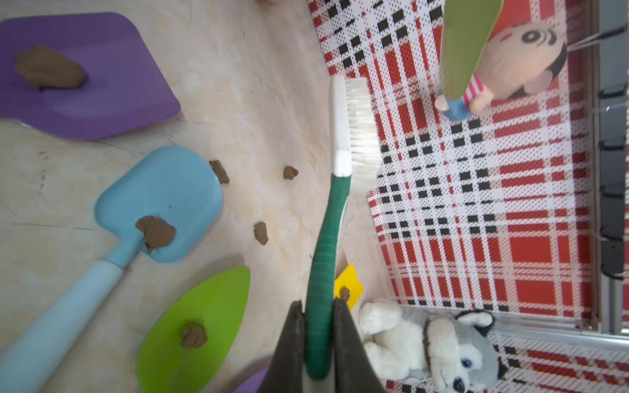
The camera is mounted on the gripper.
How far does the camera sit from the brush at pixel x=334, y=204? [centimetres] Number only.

10.9

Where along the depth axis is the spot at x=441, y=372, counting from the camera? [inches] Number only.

14.0

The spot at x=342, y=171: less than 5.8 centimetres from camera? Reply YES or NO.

NO.

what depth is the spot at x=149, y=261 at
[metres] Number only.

0.172

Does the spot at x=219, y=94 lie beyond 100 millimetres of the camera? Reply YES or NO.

YES.

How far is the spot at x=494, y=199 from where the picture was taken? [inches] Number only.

20.6

